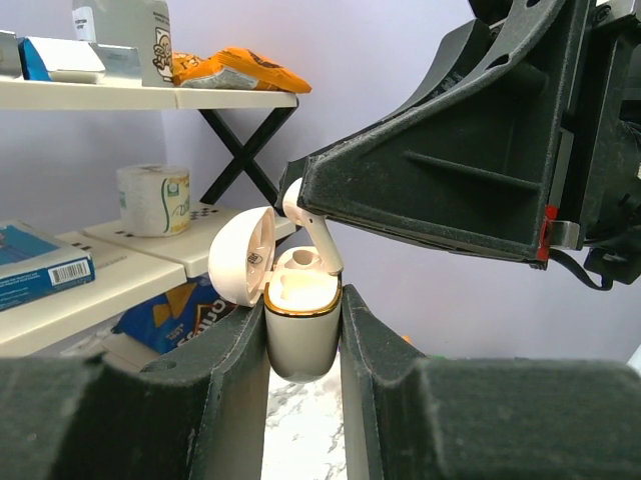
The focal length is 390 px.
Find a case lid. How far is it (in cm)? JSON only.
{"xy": [243, 247], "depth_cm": 10.8}
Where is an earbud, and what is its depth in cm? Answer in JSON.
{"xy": [314, 224], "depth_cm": 11.8}
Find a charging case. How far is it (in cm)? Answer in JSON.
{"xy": [301, 294], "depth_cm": 11.4}
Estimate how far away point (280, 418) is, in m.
0.559
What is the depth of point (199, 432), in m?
0.061
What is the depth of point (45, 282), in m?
0.393
